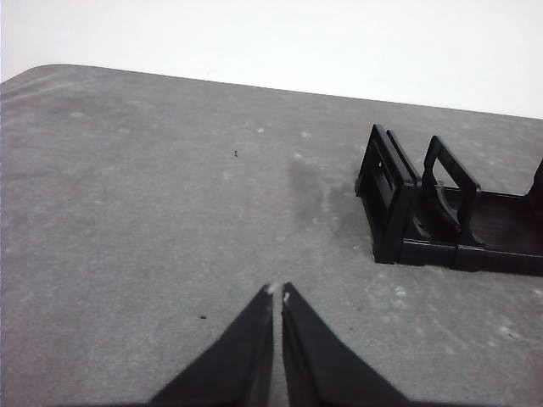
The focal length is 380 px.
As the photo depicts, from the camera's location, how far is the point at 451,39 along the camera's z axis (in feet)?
2.214

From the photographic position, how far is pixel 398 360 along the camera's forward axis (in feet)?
0.812

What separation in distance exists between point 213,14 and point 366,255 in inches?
20.41

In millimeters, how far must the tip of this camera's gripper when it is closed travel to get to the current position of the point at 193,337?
142

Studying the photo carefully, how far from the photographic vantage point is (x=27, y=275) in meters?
0.269

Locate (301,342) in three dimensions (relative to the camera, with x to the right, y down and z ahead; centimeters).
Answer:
(0.5, 3.1, 8.5)

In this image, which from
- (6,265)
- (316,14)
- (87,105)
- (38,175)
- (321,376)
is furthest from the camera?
(316,14)

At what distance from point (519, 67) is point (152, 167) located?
673 millimetres

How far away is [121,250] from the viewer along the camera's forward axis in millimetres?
300

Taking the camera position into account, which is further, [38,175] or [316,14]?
[316,14]

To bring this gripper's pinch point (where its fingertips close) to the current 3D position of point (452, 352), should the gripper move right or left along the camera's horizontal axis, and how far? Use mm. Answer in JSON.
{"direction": "right", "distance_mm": 116}

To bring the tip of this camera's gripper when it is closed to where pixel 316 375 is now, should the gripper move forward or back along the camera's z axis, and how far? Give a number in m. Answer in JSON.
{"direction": "back", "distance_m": 0.050}

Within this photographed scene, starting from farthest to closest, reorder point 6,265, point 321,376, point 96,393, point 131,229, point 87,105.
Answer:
point 87,105, point 131,229, point 6,265, point 96,393, point 321,376

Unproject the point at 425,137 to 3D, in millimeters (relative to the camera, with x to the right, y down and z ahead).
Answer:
(226, -102, 594)

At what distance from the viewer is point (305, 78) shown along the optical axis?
0.709 m

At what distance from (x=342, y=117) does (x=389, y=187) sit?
32.6 cm

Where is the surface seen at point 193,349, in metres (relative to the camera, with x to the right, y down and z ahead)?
(-0.052, 0.089, 0.235)

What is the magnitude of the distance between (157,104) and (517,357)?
20.70 inches

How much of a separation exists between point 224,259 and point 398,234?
0.466 ft

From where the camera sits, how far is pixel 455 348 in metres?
0.262

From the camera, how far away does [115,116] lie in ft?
1.698

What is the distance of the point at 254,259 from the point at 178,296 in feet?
0.225

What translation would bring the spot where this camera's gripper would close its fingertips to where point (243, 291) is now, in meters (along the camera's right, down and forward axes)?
(-0.026, 0.034, 0.157)

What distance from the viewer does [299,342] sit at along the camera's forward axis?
0.281 feet

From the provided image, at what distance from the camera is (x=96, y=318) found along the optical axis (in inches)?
9.66

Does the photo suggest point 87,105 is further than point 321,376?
Yes

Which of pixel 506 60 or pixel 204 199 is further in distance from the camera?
pixel 506 60
